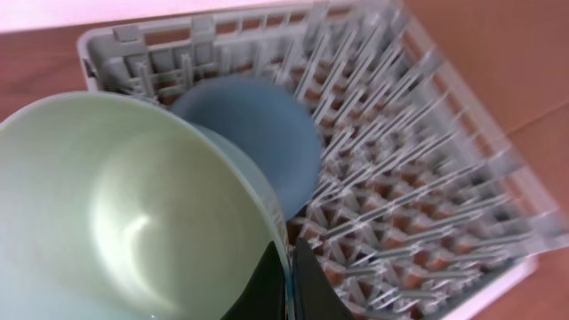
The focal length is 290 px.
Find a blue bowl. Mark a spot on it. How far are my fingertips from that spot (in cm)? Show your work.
Where the fingertips would meet: at (281, 264), depth ≈ 9.5 cm
Blue bowl: at (240, 106), depth ≈ 33.3 cm
Ahead = object depth − fingertip depth = 33.3 − 9.5 = 23.8 cm
Right of the fingertips ≈ -4.7 cm
Down from the fingertips ≈ -9.5 cm
Distance = √(ahead² + right² + down²) = √(23.8² + (-4.7)² + (-9.5)²) = 26.1 cm
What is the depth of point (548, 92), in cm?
42.5
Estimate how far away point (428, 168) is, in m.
0.467
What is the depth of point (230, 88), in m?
0.340
